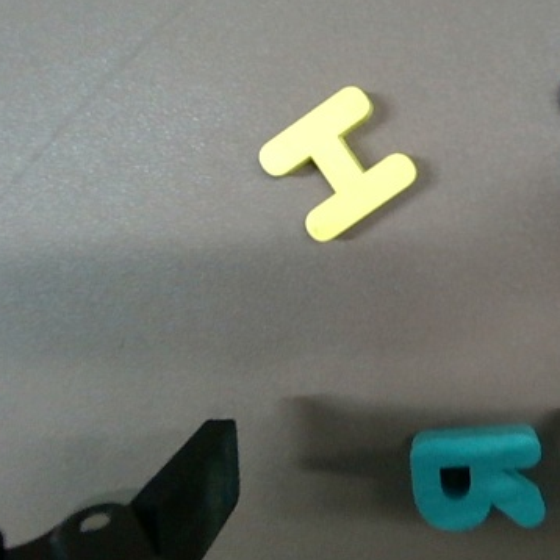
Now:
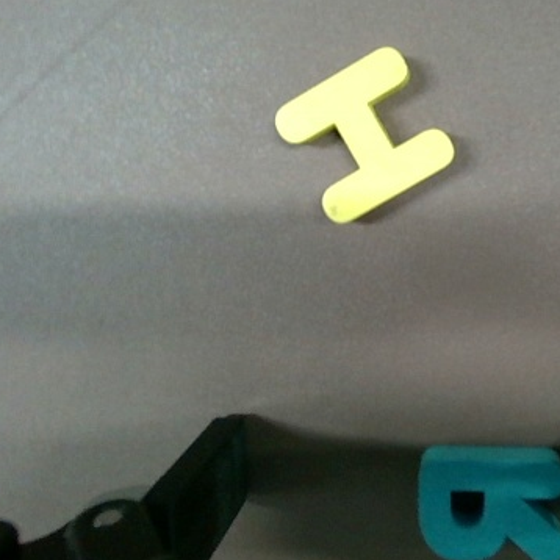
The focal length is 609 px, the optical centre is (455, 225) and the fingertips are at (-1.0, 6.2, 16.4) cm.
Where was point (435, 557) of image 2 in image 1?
[429, 525]
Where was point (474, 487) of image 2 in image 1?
[460, 463]
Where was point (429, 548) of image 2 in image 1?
[423, 518]
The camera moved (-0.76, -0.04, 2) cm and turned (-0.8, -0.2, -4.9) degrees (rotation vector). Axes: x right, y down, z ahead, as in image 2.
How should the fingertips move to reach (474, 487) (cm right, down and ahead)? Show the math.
In image 1: (460, 463)
Lens distortion: small
Without the rotation = (460, 463) rotated by (0.8, 0.2, 4.9) degrees = (442, 453)
Disparity in y = 453 − 487 = -34 px
Pixels from centre = 453 − 225 = 228 px
Depth = (focal length × move down − pixels from centre × move ahead) ÷ disparity = (609 × (-0.04) − 228 × 2) ÷ (-34) = (-24.36 − 456) ÷ (-34) = -480.36 ÷ (-34) = 14.1 cm
Right of the camera = (x − centre x) × depth ÷ focal length = (474 − 455) × 14.1 ÷ 609 = 0.4 cm
Down from the camera = (y − centre y) × depth ÷ focal length = (487 − 225) × 14.1 ÷ 609 = 6.1 cm
From the fingertips = (right, down, depth) − fingertips = (0.4, 6.1, 14.1) − (-1.0, 6.2, 16.4) = (1.4, -0.1, -2.3) cm
Between the fingers? yes
